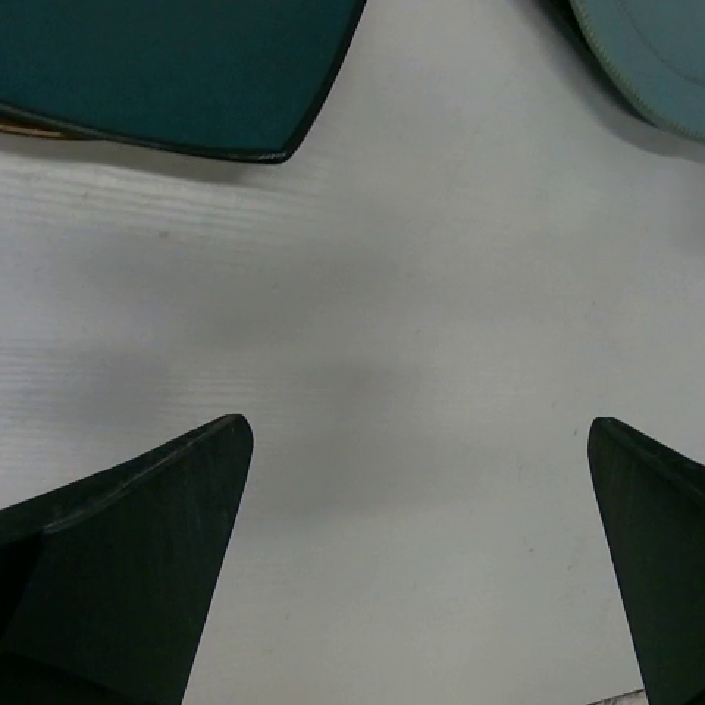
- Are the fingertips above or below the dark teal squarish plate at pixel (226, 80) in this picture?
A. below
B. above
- A
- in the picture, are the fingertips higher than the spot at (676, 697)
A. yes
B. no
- A
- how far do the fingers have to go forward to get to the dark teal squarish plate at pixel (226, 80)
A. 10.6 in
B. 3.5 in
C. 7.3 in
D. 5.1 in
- B
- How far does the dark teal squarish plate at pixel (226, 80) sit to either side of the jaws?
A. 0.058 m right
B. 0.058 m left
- B
